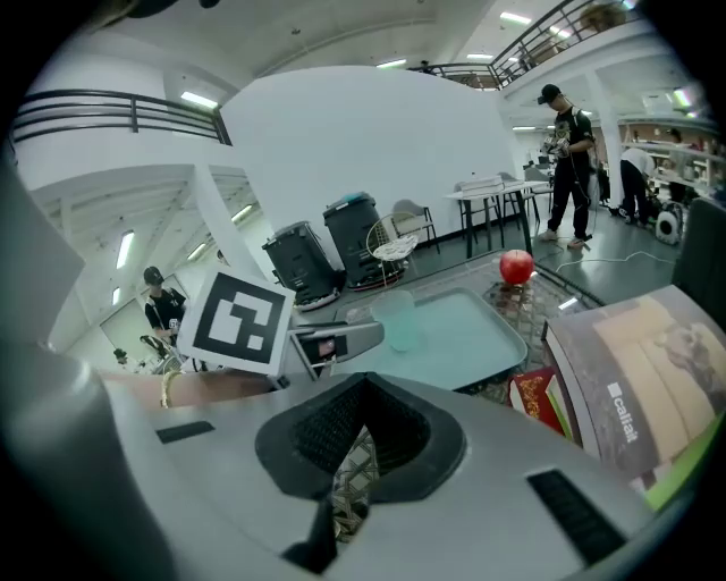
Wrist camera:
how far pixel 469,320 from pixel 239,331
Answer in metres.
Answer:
0.36 m
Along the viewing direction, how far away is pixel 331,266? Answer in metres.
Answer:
2.45 m
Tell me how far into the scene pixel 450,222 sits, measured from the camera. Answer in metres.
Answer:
2.30 m
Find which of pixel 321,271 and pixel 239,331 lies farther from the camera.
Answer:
Pixel 321,271
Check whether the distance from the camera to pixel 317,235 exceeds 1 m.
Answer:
Yes
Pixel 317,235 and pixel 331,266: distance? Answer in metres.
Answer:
0.49 m
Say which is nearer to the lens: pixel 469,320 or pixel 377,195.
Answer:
Pixel 469,320
